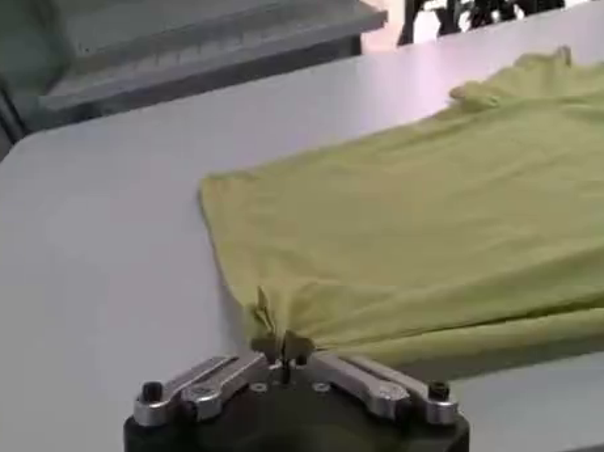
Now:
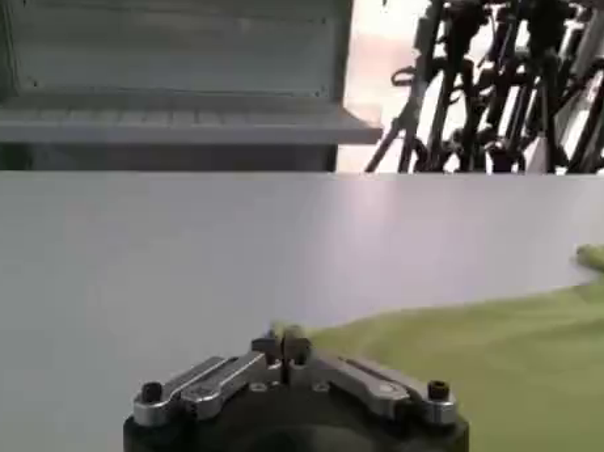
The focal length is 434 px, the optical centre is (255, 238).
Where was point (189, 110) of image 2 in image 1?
[213, 39]
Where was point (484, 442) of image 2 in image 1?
[337, 201]
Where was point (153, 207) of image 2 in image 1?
[176, 123]
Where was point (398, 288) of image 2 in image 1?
[324, 138]
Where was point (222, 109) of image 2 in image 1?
[242, 29]
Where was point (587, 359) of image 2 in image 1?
[428, 153]
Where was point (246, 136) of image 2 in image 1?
[265, 50]
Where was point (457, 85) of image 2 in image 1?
out of view
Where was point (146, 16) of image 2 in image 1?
out of view
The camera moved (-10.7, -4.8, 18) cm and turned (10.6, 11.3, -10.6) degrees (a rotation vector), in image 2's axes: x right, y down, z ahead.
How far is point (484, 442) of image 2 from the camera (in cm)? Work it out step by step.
Match in image 1: (337, 201)
Lens distortion: small
Without the rotation = (337, 201) rotated by (-10.6, -11.3, 10.6) degrees = (249, 289)
Shift in x = 249 - 484 = -235 px
Pixels from centre = 249 - 255 = -6 px
Depth = (focal length · move right - pixels from centre · move ahead) / shift = (434 · (-10.7) - (-6) · 18) / (-235) = (-4643.8 - (-108)) / (-235) = -4535.8 / (-235) = 19.3 cm
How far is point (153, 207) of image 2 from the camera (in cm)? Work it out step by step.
Match in image 1: (176, 123)
Lens distortion: small
Without the rotation = (176, 123) rotated by (-10.6, -11.3, 10.6) degrees = (104, 181)
Shift in x = 104 - 153 = -49 px
Pixels from centre = 104 - 255 = -151 px
Depth = (focal length · move right - pixels from centre · move ahead) / shift = (434 · (-10.7) - (-151) · 18) / (-49) = (-4643.8 - (-2718)) / (-49) = -1925.8 / (-49) = 39.3 cm
